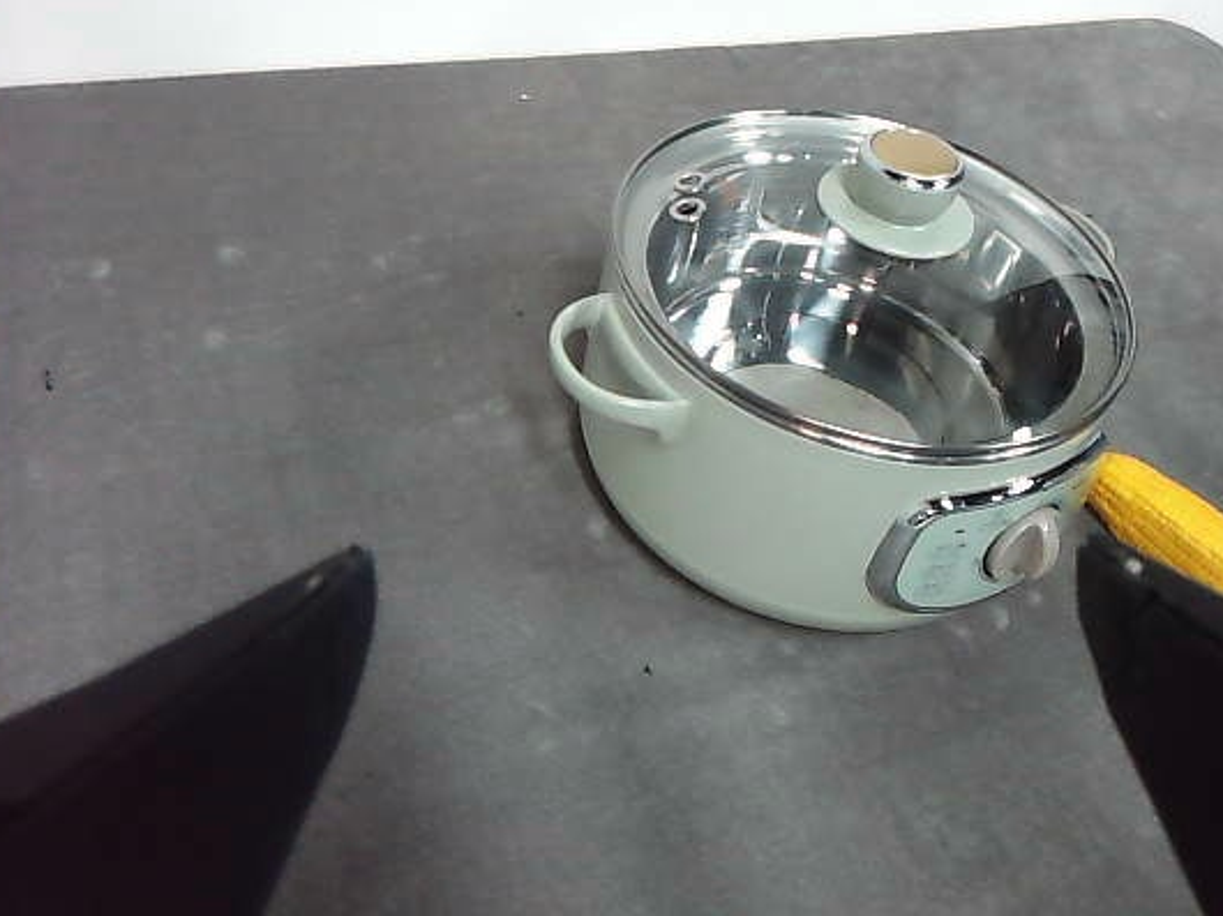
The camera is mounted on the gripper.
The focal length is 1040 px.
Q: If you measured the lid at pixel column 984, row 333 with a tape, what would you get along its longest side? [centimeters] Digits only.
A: 23.5
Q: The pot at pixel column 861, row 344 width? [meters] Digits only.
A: 0.218
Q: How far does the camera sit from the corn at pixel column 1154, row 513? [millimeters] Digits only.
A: 539
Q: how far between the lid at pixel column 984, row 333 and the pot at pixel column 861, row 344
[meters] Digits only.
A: 0.068
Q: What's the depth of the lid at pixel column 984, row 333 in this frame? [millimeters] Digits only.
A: 555
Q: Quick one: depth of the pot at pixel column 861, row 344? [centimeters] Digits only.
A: 58.6
